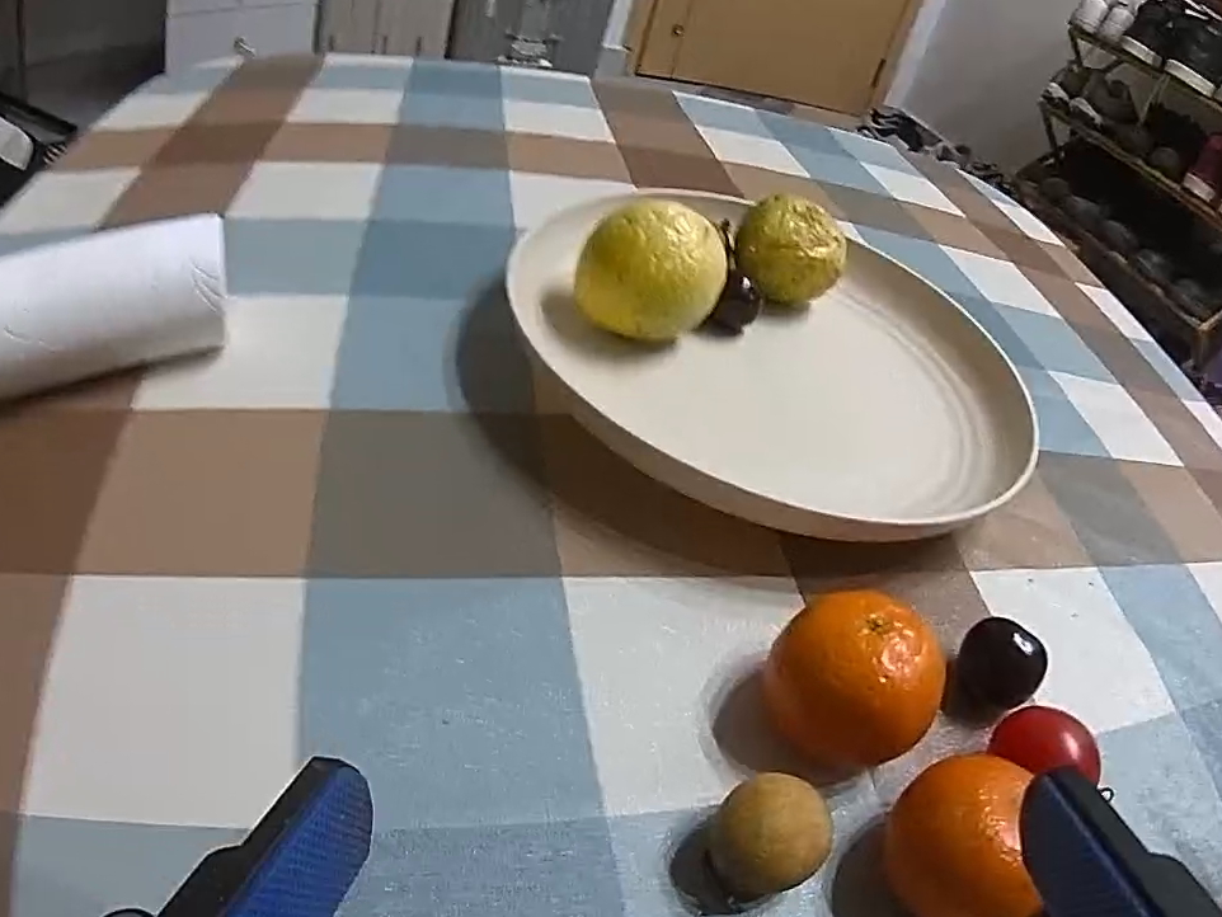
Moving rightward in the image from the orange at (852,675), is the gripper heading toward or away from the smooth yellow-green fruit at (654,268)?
away from
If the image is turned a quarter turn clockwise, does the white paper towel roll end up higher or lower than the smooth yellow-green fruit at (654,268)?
higher
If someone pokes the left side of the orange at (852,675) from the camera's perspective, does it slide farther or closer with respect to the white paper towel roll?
farther
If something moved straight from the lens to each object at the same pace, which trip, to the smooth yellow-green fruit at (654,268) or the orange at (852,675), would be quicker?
the orange
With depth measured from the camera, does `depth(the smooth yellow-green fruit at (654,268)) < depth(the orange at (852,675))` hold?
no
